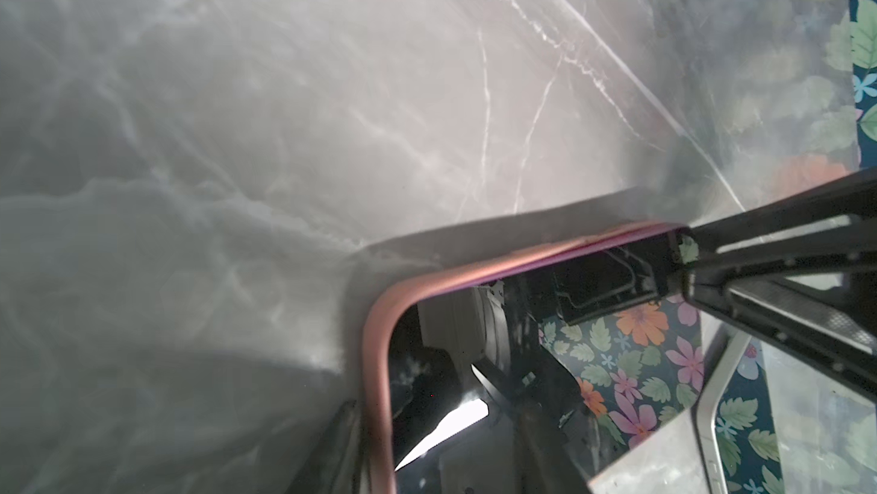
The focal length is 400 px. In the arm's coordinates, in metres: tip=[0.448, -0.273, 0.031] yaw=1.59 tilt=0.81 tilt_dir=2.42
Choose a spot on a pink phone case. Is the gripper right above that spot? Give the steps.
Pink phone case: at (405, 294)
Where the gripper would land: (415, 415)
Gap right in the picture ≈ -0.003 m
Gap up in the picture ≈ 0.028 m
Picture right, in the arm's axes = (cos(yaw), sin(yaw)) = (cos(1.59), sin(1.59)) = (-0.019, 1.000)
Picture up, in the arm's axes = (-sin(yaw), cos(yaw)) = (-1.000, -0.019)
Move = gap right × picture right + gap up × picture up = -0.003 × (-0.019, 1.000) + 0.028 × (-1.000, -0.019) = (-0.028, -0.004) m
New position = tip + move = (0.448, -0.273) + (-0.028, -0.004) = (0.420, -0.277) m
Distance to move = √((-0.028)² + (-0.004)²) = 0.028 m
Lined up (within 0.02 m)? 0.028 ≥ 0.02, so no
